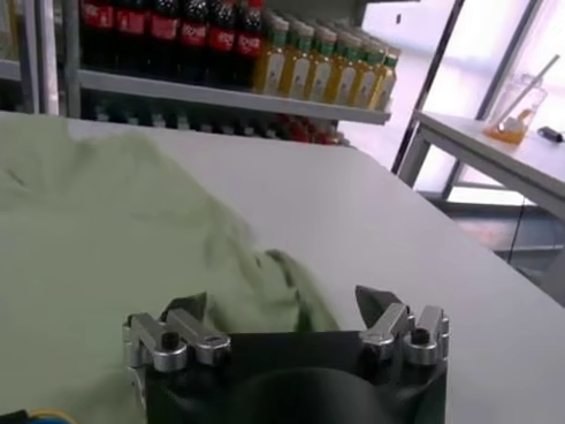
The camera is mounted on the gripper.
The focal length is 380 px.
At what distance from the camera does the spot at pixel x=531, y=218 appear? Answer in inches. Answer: 105.8 inches
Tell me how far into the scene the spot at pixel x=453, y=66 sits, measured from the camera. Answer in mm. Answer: 2056 millimetres
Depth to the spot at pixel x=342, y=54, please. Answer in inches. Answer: 43.4 inches
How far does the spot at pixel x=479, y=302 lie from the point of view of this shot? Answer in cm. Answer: 31.2 centimetres
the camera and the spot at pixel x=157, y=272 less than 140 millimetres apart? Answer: No
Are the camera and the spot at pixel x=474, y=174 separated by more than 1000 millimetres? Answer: Yes
